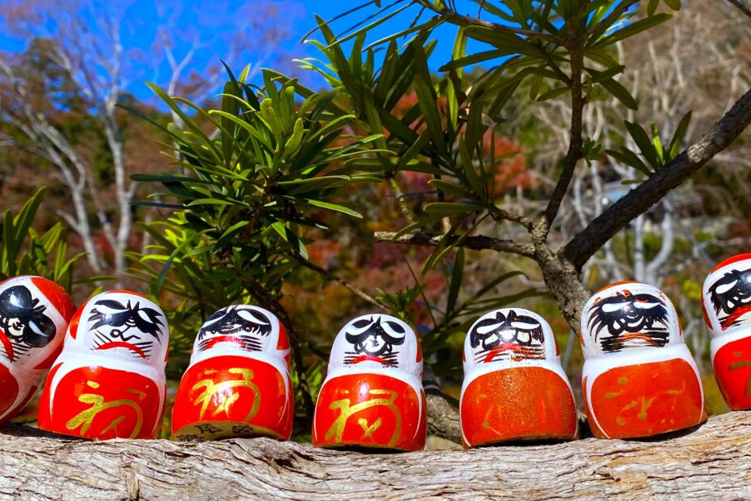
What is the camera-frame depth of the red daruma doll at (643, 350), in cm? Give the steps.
Edge pixels: (640, 282), (640, 437)
True size parallel to the image plane ≈ 5.3 cm
Apparent size = 437 − 282 = 155 px
Focal length ≈ 940 px
Distance from the camera = focal length × true size ÷ apparent size = 940 × 5.3 ÷ 155 = 32.1 cm
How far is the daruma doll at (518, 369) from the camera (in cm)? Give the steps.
Edge pixels: (516, 307), (516, 441)
True size parallel to the image plane ≈ 4.6 cm
Apparent size = 441 − 307 = 134 px
Distance from the camera = focal length × true size ÷ apparent size = 940 × 4.6 ÷ 134 = 32.3 cm
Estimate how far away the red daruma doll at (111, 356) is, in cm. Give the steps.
Edge pixels: (104, 291), (104, 439)
True size parallel to the image plane ≈ 5.1 cm
Apparent size = 439 − 291 = 148 px
Distance from the camera = focal length × true size ÷ apparent size = 940 × 5.1 ÷ 148 = 32.4 cm
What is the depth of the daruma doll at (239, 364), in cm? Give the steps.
Edge pixels: (232, 304), (231, 437)
True size parallel to the image plane ≈ 4.6 cm
Apparent size = √((232 − 231)² + (437 − 304)²) = 133 px
Distance from the camera = focal length × true size ÷ apparent size = 940 × 4.6 ÷ 133 = 32.5 cm
